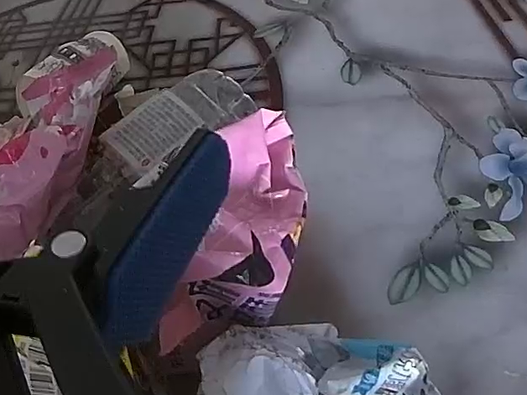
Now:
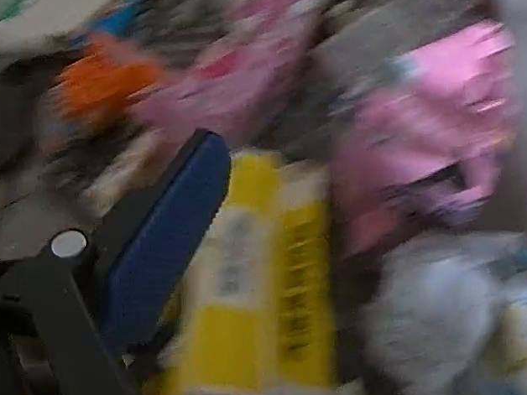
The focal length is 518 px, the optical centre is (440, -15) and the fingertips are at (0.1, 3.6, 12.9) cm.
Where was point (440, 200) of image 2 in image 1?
[244, 294]
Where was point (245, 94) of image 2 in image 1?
[38, 183]
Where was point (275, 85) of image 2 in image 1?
[66, 173]
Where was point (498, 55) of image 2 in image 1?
[290, 140]
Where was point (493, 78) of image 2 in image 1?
[285, 164]
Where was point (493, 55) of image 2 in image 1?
[285, 139]
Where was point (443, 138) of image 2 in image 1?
[240, 229]
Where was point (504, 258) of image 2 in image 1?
[323, 349]
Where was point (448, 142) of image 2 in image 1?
[245, 233]
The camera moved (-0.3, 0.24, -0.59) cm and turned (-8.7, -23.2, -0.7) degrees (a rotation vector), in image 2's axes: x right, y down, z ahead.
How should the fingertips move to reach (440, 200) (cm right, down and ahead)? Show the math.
In image 1: (244, 294)
Lens distortion: too large to triangulate
Depth ≈ 18.2 cm
Right of the camera ≈ 0.0 cm
Down from the camera ≈ 8.0 cm
Offset = (right, down, depth) − fingertips = (0.0, 8.0, 18.2) − (0.1, 3.6, 12.9) = (-0.1, 4.4, 5.3) cm
Between the fingers? no
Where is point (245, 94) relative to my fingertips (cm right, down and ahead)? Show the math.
In image 1: (38, 183)
Lens distortion: too large to triangulate
Depth ≈ 25.7 cm
Right of the camera ≈ -10.4 cm
Down from the camera ≈ 5.8 cm
Offset = (right, down, depth) − fingertips = (-10.4, 5.8, 25.7) − (0.1, 3.6, 12.9) = (-10.5, 2.2, 12.8) cm
Between the fingers? no
